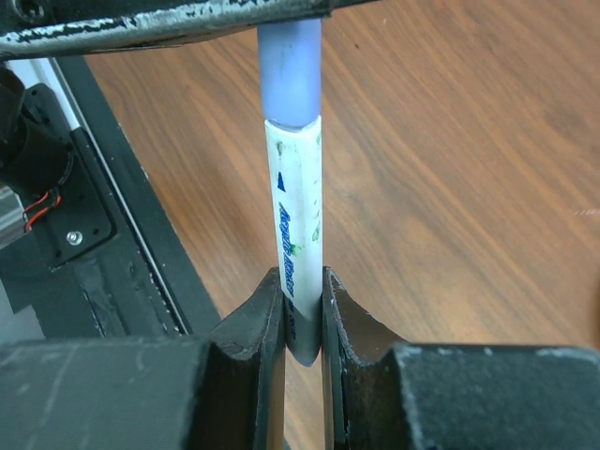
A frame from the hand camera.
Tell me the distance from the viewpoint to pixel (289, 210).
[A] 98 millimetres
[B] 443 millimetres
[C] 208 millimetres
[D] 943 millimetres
A
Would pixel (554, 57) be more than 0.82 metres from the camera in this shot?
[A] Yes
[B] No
B
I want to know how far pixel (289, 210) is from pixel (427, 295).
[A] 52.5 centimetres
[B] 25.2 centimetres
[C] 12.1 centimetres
B
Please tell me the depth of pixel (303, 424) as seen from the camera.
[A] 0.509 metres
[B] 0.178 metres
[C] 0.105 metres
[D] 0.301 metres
D
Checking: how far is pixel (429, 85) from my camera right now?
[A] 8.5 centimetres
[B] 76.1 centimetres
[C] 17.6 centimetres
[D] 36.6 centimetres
D
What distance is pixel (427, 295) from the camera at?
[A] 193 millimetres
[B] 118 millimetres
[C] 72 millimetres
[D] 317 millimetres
D
